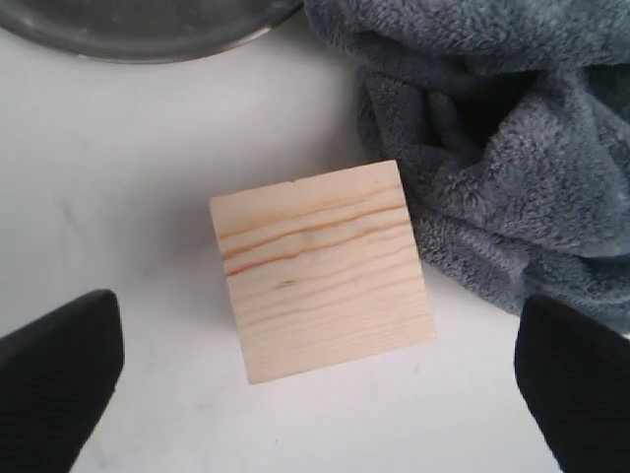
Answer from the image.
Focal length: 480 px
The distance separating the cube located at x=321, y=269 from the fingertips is 74 millimetres.
